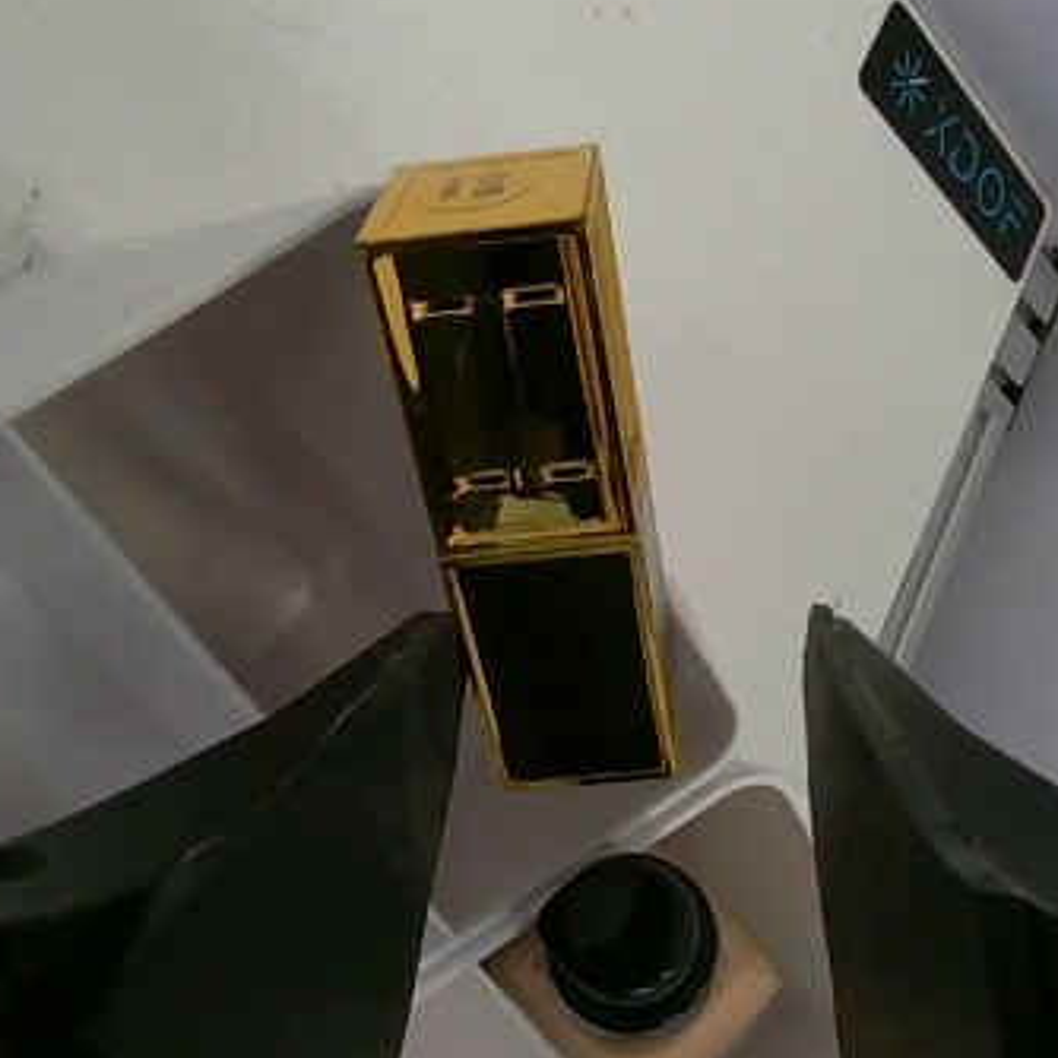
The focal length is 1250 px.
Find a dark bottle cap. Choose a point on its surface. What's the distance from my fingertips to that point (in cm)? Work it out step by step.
Where the fingertips would meet: at (629, 638), depth ≈ 14.9 cm
Dark bottle cap: at (628, 932), depth ≈ 15.2 cm
Forward = object depth - fingertip depth = 15.2 - 14.9 = 0.3 cm
Right of the fingertips ≈ 0.0 cm
Down from the fingertips ≈ 3.7 cm
Straight-line distance = √(forward² + right² + down²) = √(0.3² + 0.0² + 3.7²) = 3.7 cm
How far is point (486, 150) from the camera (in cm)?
29.5
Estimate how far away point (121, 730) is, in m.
0.247
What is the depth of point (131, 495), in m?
0.246
